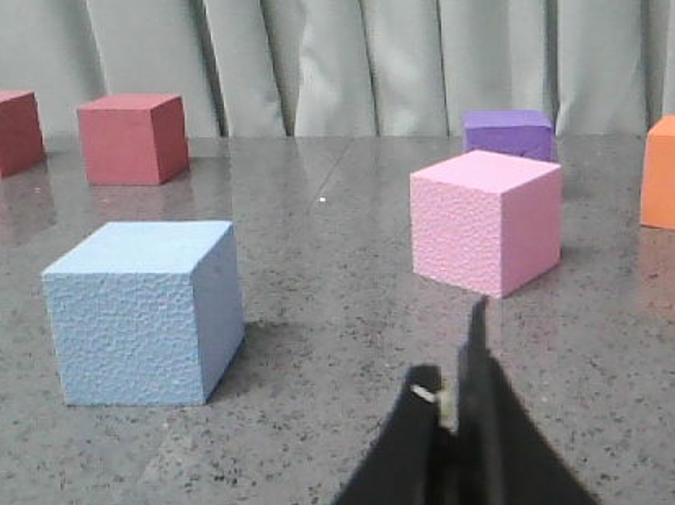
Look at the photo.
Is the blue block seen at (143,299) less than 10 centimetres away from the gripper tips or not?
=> no
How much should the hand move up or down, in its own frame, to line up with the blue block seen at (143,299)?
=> down: 7.8 centimetres
